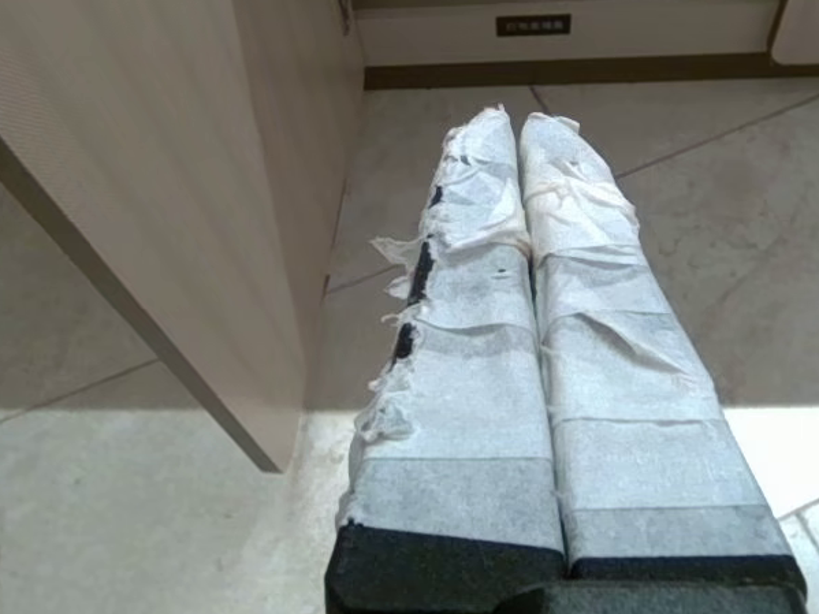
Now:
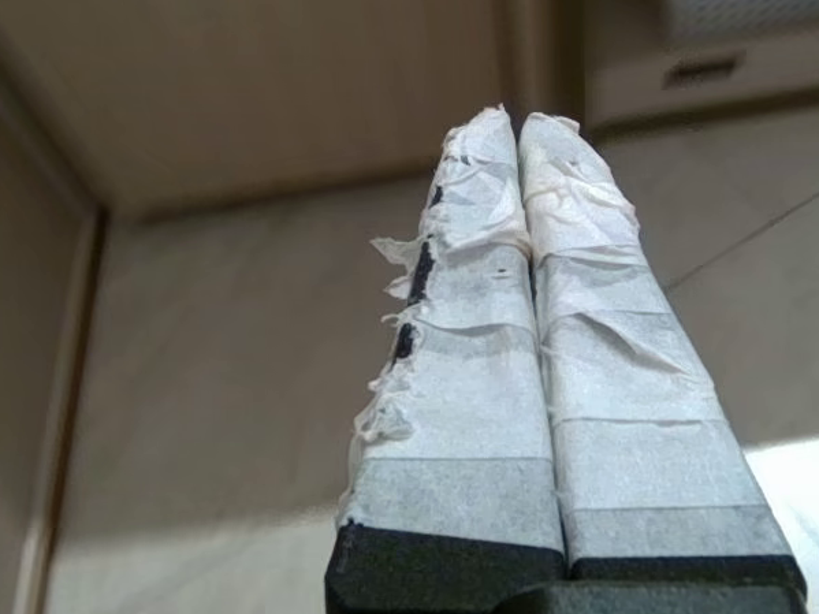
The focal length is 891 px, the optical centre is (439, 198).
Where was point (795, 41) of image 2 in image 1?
[635, 6]
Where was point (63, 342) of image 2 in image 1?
out of view
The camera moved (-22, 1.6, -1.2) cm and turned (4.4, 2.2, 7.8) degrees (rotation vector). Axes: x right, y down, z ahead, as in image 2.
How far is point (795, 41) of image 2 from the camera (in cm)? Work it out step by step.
Match in image 1: (635, 6)
Lens distortion: small
Corrected for the turn = (635, 6) rotated by (-4.4, -2.2, -7.8) degrees = (574, 56)
Shift in x = 574 - 795 = -221 px
Pixels from centre = 574 - 439 = 135 px
Depth = (focal length * move right - pixels from centre * move ahead) / shift = (891 * (-22) - 135 * (-1.2)) / (-221) = (-19602 - (-162)) / (-221) = -19440 / (-221) = 88.0 cm
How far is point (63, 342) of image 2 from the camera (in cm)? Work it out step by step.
Match in image 1: out of view, so can't triangulate
Depth ~ 86.9 cm
